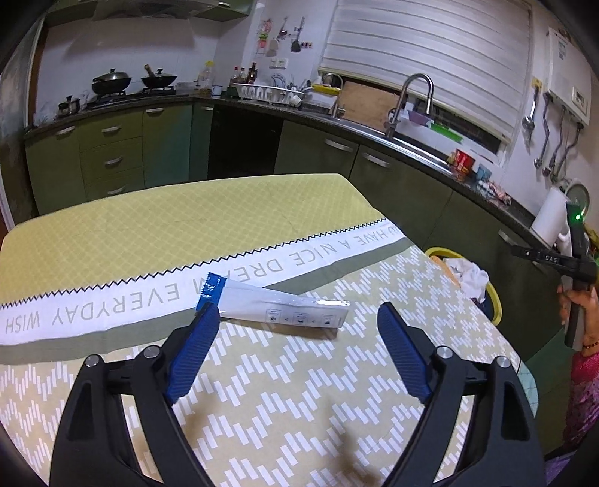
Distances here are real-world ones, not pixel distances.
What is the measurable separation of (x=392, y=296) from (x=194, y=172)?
5.761 ft

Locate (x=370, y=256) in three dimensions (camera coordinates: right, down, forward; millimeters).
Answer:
(98, 15, 300)

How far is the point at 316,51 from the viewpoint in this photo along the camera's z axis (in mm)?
1221

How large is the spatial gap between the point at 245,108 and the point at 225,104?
0.644 feet

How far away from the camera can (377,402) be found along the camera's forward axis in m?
0.15

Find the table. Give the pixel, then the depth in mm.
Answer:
[300,412], 133 mm

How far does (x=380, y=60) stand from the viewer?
3.491ft

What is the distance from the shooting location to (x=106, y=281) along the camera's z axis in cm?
16.8

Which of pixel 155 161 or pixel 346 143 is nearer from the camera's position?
pixel 346 143

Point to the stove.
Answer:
(111,99)

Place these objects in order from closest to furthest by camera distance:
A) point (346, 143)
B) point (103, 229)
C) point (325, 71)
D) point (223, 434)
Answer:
point (223, 434)
point (103, 229)
point (346, 143)
point (325, 71)

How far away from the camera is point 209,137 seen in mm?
1360

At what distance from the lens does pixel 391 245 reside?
33.5 cm

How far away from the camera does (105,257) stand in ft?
0.61

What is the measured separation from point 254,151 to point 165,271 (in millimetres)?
1123

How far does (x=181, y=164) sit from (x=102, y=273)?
1.69m

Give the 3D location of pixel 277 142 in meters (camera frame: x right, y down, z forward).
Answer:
(-0.097, -0.514, 1.064)

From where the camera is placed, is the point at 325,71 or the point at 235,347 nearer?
the point at 235,347

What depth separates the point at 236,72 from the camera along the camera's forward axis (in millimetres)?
1477
